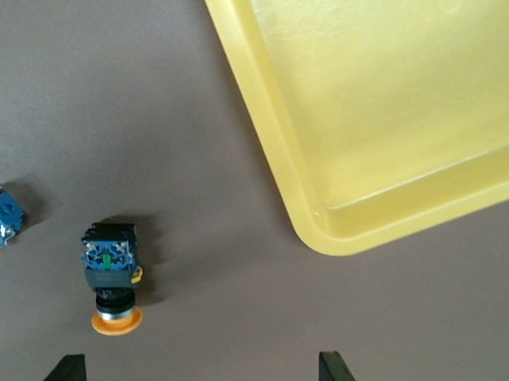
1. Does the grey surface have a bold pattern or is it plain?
Plain
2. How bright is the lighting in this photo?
Fairly dim, with soft shadows
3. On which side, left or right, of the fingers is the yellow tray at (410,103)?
right
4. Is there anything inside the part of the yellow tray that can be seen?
No, the visible part of the tray is empty.
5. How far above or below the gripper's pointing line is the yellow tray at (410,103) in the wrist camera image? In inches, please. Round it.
5 up
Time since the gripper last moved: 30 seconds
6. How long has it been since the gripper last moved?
30 seconds
